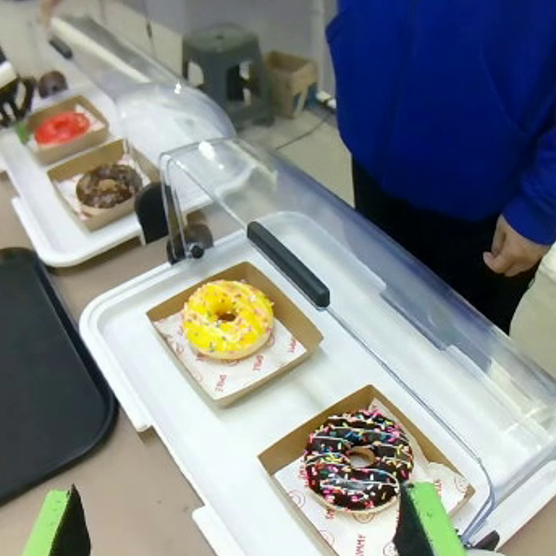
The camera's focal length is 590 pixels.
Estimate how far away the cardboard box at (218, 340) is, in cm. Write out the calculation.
Actual size ≈ 13.4 cm
Opposite edges: (178, 365), (288, 298)
Size in pixels = √((288 - 178)² + (365 - 298)²) = 129 px
Depth = focal length · actual size / size in pixels = 590 · 13.4 / 129 = 61.3 cm
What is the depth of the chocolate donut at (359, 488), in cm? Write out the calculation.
Actual size ≈ 9.2 cm
Opposite edges: (304, 461), (412, 461)
Size in pixels = 412 - 304 = 108 px
Depth = focal length · actual size / size in pixels = 590 · 9.2 / 108 = 50.3 cm
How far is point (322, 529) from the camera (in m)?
0.46
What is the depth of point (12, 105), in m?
0.83
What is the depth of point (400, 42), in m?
0.60
